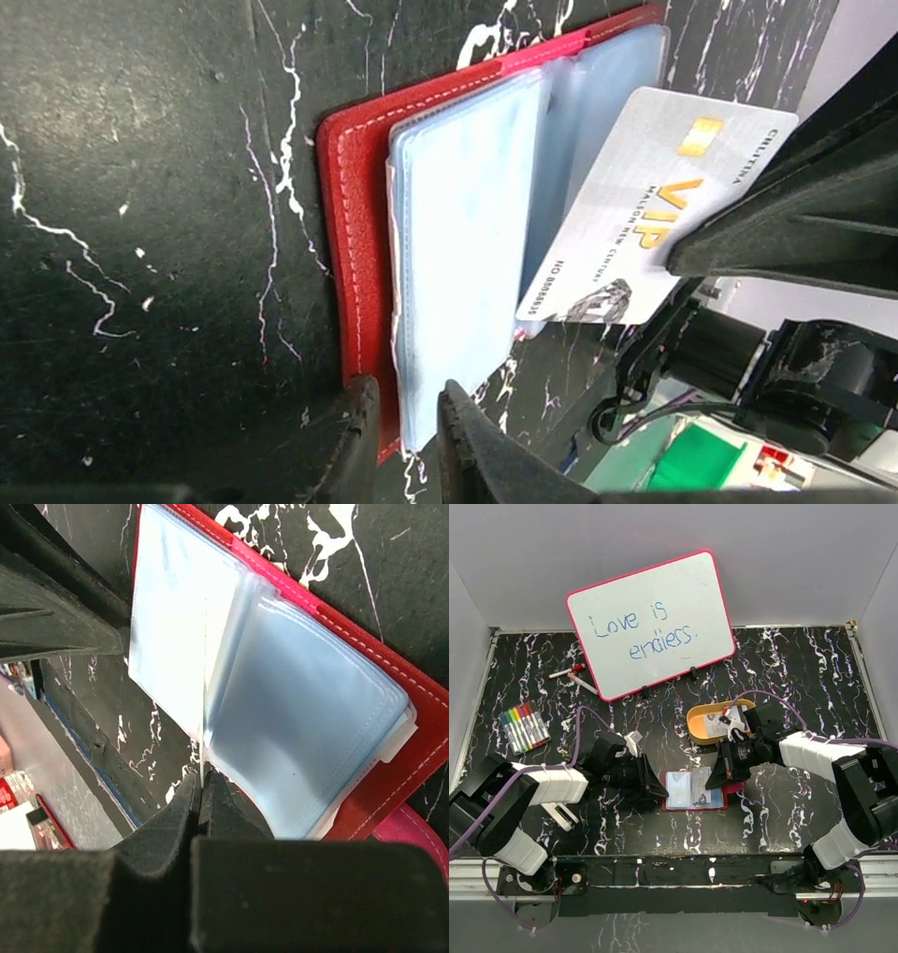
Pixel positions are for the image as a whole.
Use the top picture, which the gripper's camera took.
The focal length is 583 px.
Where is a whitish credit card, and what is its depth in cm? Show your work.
Position in the image: (641, 216)
Endpoints: (555, 319), (721, 102)
Apparent span = sqrt((721 - 555)**2 + (319 - 102)**2) = 273 px
Actual span ~ 8.5 cm
Distance from the camera = focal length * actual span / apparent span = 583 * 8.5 / 273 = 18.2 cm
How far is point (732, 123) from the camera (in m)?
0.152
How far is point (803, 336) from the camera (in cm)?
39.7
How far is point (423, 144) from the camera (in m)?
0.118
